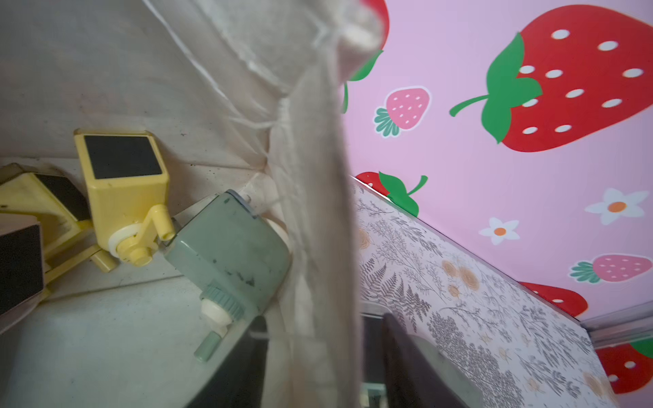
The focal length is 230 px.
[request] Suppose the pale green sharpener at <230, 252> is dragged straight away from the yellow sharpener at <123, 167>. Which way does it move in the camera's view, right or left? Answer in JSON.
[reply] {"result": "right"}
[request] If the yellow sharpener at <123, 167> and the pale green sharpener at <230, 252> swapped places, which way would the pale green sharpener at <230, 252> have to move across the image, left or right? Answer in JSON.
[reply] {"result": "left"}
